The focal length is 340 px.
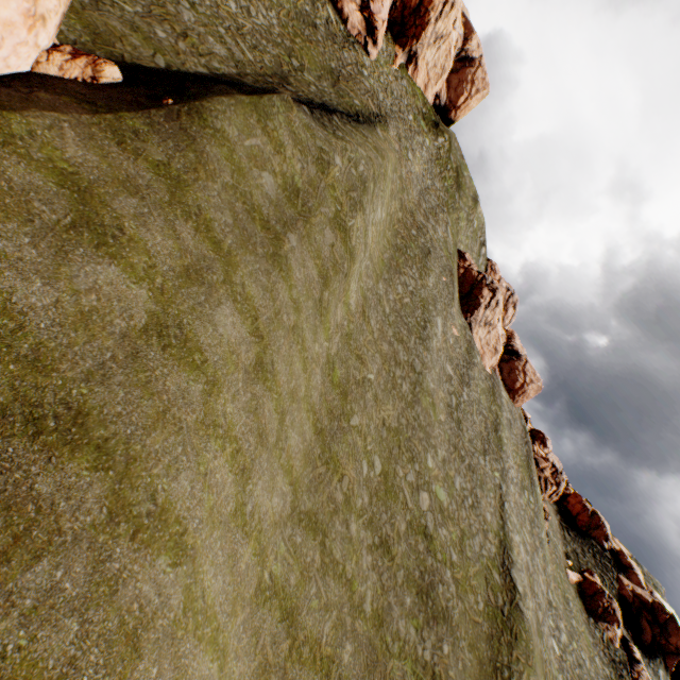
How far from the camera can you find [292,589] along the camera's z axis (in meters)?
13.7

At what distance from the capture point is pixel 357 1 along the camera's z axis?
3862cm

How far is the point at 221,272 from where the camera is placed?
1191 centimetres

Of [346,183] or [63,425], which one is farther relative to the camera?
[346,183]

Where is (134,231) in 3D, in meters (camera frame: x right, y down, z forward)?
(-5.84, -3.09, 9.66)

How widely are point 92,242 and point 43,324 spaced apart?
2.48m

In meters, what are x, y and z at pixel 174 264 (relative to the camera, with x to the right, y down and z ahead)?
(-5.09, -2.34, 10.48)

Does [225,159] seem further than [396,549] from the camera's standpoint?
No

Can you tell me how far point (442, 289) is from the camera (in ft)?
131

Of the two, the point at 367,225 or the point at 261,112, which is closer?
the point at 261,112

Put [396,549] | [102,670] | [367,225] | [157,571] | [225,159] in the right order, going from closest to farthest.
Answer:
[102,670]
[157,571]
[225,159]
[396,549]
[367,225]

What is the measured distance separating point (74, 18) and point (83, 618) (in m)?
22.7

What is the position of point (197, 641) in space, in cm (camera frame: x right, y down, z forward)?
(-359, 757, 854)

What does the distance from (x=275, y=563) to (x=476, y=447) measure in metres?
26.8

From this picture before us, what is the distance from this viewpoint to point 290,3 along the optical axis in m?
31.3

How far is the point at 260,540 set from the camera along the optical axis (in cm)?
1237

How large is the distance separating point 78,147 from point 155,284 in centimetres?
443

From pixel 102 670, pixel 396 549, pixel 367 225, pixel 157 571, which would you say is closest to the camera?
pixel 102 670

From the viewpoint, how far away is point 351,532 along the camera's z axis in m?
17.9

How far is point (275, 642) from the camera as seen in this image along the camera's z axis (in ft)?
40.7

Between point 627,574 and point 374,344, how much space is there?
6056cm

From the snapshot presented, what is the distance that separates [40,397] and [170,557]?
4.71 metres

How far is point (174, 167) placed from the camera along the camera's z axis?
11.9m
